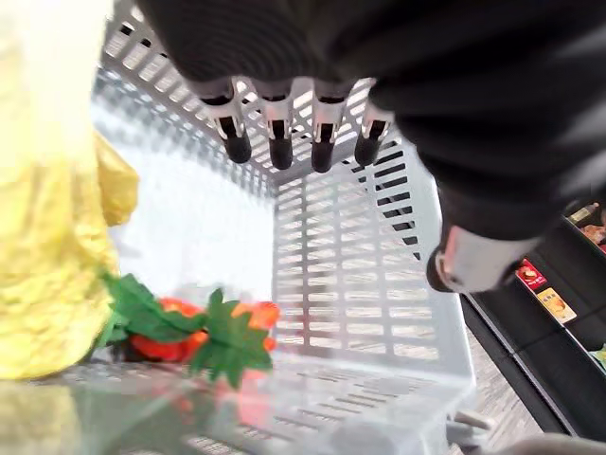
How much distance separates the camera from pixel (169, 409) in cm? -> 9.7 cm
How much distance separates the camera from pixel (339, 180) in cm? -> 31.0 cm
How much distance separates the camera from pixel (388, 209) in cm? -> 26.5 cm
